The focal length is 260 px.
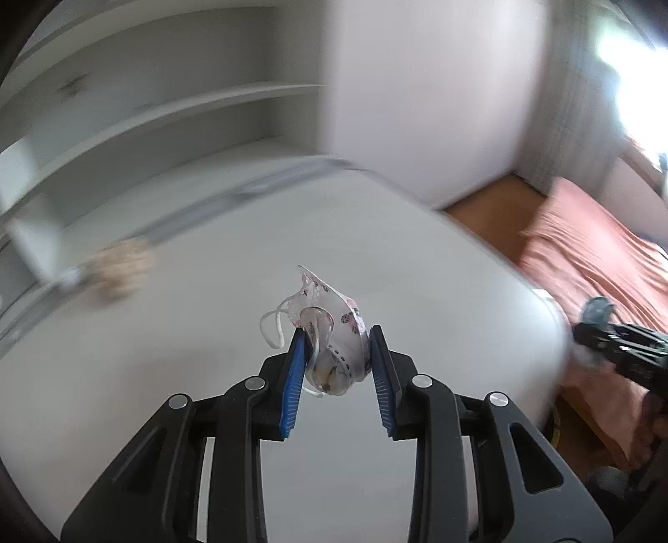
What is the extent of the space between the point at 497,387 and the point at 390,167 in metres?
0.842

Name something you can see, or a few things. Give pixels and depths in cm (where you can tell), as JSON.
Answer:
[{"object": "cream knotted rope ball", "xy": [121, 267]}, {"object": "white desk", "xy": [209, 355], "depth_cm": 16.7}]

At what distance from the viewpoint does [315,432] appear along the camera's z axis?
0.457 ft

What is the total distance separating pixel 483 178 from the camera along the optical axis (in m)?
1.609

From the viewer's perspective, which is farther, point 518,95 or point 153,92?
point 518,95

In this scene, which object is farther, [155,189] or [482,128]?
[482,128]

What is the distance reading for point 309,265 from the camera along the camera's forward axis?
233 mm

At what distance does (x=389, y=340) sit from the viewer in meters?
0.188

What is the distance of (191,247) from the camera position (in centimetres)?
23.9

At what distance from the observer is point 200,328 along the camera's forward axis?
0.592 ft

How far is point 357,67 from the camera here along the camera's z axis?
50.0 cm

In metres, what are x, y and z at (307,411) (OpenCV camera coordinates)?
(-0.018, 0.091, 0.149)

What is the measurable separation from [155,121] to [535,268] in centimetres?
88.8

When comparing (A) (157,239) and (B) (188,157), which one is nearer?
(A) (157,239)

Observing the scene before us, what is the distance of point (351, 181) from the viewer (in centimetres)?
34.3

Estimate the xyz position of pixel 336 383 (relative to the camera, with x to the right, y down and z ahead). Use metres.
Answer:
(0.001, 0.049, 0.105)

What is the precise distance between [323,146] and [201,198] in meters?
0.214

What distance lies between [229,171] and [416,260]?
300 mm
